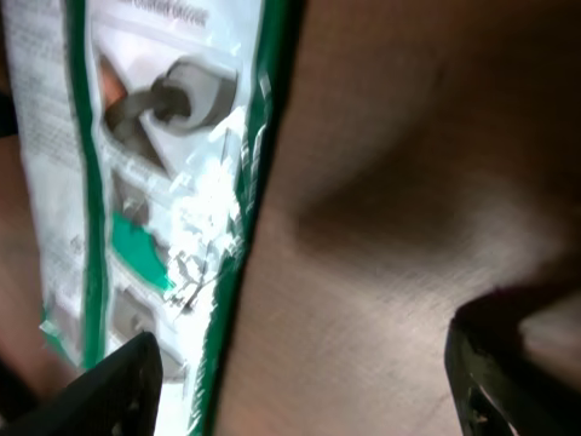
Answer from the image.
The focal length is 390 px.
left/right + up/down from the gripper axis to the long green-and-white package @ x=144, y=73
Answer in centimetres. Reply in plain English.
In the gripper's frame, pointing the fingers straight at the long green-and-white package @ x=144, y=73 calls for a shift of 4.3 cm to the left and 6.2 cm up.
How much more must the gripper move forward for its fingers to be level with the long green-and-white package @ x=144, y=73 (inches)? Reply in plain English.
The forward offset of the long green-and-white package @ x=144, y=73 from the gripper's fingertips along the tool axis is 1.8 in.
